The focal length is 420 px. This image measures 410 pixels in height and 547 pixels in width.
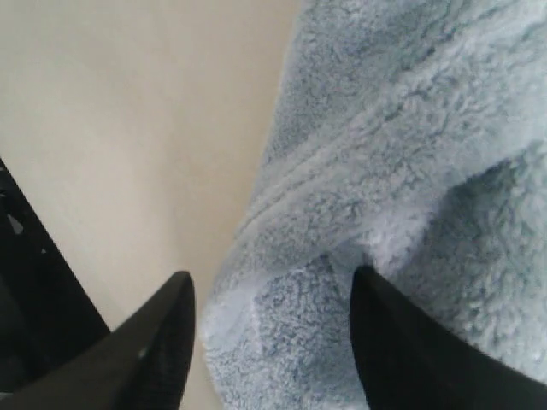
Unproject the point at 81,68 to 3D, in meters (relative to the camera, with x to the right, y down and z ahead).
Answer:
(-0.083, -0.051, 0.185)

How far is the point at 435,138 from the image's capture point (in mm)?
86

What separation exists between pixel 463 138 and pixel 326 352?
80 mm

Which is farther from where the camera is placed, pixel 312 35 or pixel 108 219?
pixel 108 219

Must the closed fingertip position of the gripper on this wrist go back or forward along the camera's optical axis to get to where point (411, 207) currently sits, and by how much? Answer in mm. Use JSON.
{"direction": "back", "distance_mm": 25}

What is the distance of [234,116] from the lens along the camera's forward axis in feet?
0.490

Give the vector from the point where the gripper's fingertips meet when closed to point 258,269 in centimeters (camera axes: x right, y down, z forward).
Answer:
(-0.3, -0.9, -0.2)

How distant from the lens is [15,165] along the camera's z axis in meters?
0.209

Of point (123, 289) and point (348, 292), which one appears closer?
point (348, 292)

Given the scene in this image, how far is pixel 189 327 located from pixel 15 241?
14.2 centimetres

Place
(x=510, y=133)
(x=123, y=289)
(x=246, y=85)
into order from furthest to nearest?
(x=123, y=289), (x=246, y=85), (x=510, y=133)

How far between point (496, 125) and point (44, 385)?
0.294 feet

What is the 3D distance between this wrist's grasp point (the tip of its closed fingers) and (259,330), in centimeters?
2.7

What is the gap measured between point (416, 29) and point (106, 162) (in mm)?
138

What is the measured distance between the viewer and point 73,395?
0.061 m

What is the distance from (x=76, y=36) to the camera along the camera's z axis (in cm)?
18.5

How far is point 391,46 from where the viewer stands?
93 millimetres

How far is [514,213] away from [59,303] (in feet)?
0.640

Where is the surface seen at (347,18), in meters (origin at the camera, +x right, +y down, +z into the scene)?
(0.018, -0.040, 0.101)

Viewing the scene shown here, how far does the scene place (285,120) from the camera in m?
0.119

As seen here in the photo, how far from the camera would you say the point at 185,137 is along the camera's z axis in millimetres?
160

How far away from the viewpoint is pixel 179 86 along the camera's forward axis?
0.525 feet

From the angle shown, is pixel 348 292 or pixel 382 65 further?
pixel 348 292

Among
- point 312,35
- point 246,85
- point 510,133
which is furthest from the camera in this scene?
point 246,85

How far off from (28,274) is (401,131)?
198mm

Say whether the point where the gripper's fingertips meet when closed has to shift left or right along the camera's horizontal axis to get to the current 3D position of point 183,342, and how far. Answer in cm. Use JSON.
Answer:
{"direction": "left", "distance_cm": 2.3}

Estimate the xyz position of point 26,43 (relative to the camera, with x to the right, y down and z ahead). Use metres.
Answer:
(-0.116, -0.068, 0.201)
